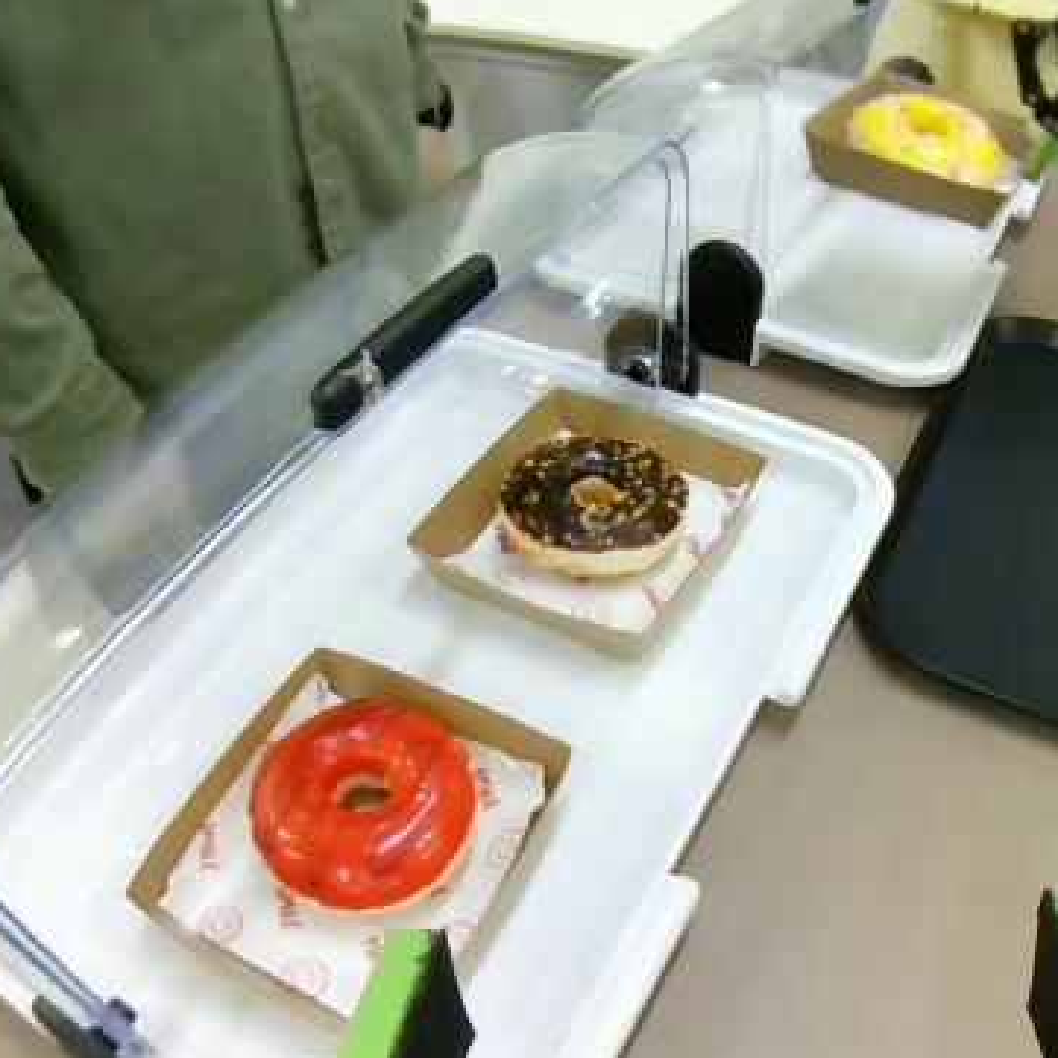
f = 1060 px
To get the chocolate donut located at (590, 505) to the white tray located at (570, 953), which way does it have to go in the frame: down or up?
Answer: Down
To bring the red donut located at (344, 851) over to the chocolate donut located at (590, 505), does the robot need to move it down or up in the image?
Answer: Up
is the chocolate donut located at (590, 505) down or up from the green shirt located at (101, 118) in the frame
Answer: Down
To get to the white tray located at (570, 953) in this view, which way must the red donut located at (344, 851) slide, left or right?
Answer: Right
left or right: which way does the chocolate donut located at (590, 505) go to reach the green shirt located at (101, 118)?
Answer: Left
